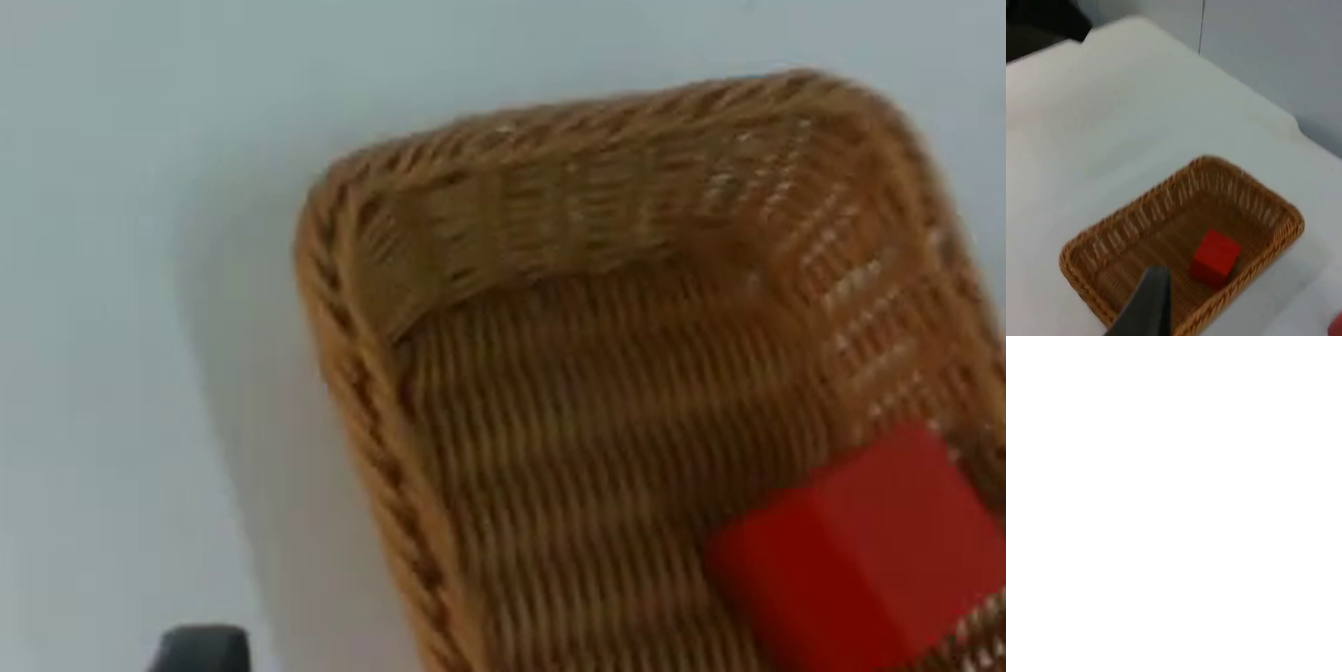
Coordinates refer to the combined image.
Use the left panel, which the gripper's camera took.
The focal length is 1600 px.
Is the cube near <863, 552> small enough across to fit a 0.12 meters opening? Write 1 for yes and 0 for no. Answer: 1
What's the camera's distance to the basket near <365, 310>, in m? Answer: Somewhere near 0.454 meters.
